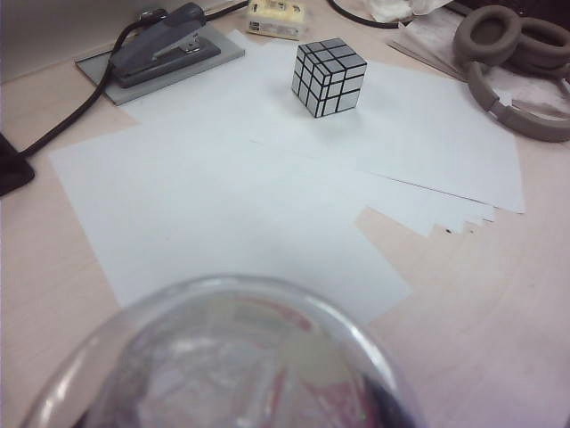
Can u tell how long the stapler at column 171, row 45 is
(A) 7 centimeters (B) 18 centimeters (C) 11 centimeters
(C) 11 centimeters

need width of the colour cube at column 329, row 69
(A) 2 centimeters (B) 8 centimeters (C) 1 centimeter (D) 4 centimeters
(B) 8 centimeters

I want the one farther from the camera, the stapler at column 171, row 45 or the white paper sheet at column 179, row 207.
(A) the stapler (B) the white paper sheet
(A) the stapler

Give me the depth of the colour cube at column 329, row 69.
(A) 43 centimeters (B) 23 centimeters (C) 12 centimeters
(A) 43 centimeters

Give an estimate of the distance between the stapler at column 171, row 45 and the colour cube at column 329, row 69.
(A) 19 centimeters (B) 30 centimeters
(A) 19 centimeters

